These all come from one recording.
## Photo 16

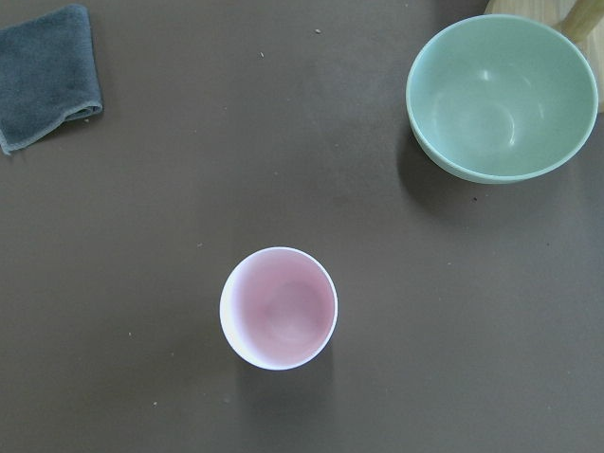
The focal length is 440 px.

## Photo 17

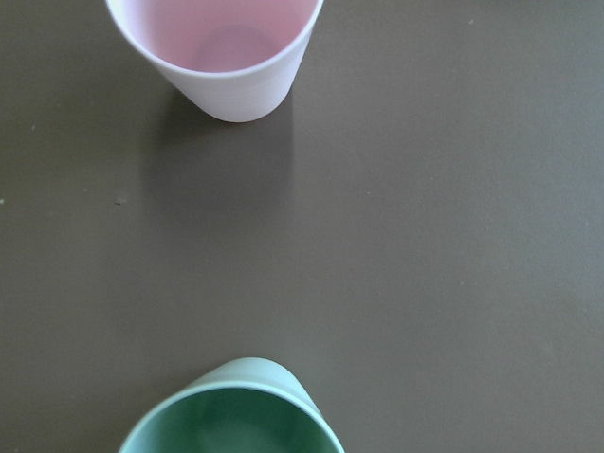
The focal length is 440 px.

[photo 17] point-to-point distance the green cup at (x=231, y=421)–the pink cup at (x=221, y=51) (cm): 19
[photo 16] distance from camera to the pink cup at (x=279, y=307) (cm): 36
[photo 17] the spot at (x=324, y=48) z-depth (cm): 23
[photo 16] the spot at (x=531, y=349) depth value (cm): 33
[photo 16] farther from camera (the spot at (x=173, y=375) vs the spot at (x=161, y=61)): spot at (x=161, y=61)
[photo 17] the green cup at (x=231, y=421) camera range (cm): 22
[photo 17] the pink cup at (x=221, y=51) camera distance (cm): 23
